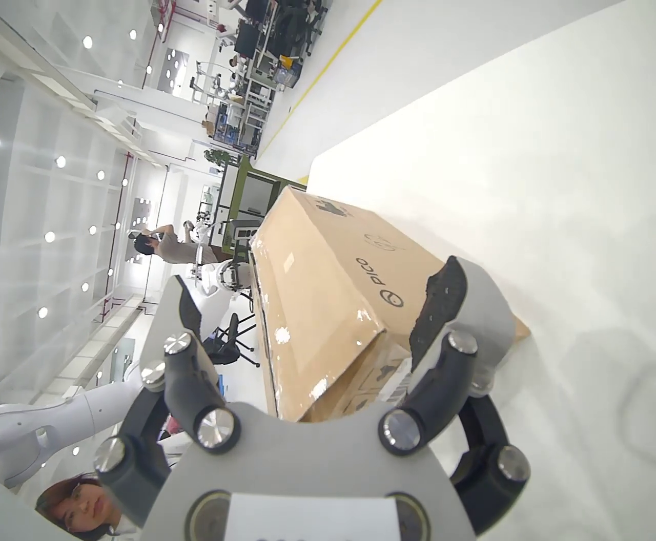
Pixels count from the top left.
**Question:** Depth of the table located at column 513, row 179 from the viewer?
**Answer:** It's roughly 226 millimetres from the lens.

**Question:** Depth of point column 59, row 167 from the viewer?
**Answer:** It's roughly 4180 millimetres from the lens.

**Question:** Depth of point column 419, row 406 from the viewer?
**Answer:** It's roughly 60 millimetres from the lens.

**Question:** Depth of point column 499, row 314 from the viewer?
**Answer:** It's roughly 77 millimetres from the lens.

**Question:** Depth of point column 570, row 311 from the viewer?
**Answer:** It's roughly 174 millimetres from the lens.

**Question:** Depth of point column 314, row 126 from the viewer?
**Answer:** It's roughly 2872 millimetres from the lens.

